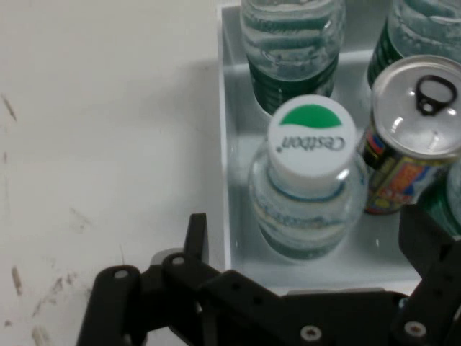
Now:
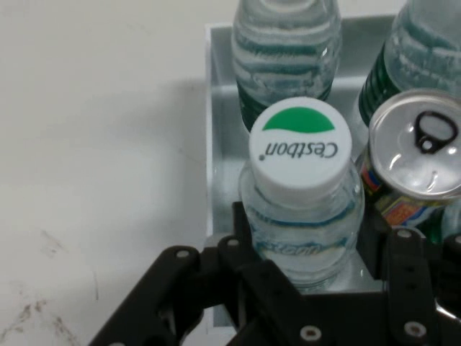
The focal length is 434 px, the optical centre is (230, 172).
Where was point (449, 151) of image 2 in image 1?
[449, 112]
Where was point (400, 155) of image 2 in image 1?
[402, 118]
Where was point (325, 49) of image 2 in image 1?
[329, 21]
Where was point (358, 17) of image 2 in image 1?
out of view
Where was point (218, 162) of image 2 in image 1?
[233, 139]
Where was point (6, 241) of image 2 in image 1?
[38, 220]
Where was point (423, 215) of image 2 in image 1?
[427, 176]
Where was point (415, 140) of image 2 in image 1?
[416, 103]
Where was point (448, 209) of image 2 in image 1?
[450, 168]
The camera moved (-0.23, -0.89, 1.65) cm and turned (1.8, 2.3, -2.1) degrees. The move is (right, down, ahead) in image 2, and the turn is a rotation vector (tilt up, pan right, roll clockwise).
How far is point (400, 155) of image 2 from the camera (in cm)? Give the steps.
In image 1: (402, 118)
Lens distortion: small
With the camera's turn undone = (402, 118) rotated by (-1.8, -2.3, 2.1) degrees = (383, 138)
Shift in x = 383 - 400 = -17 px
Pixels from centre = 383 - 230 = 153 px
Depth = (focal length * move right - pixels from centre * move ahead) / shift = (434 * (-0.23) - 153 * 1.65) / (-17) = (-99.82 - 252.45) / (-17) = -352.27 / (-17) = 20.7 cm
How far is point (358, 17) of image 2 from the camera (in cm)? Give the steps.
In image 1: out of view, so can't triangulate
Depth by eye ~ 29.6 cm
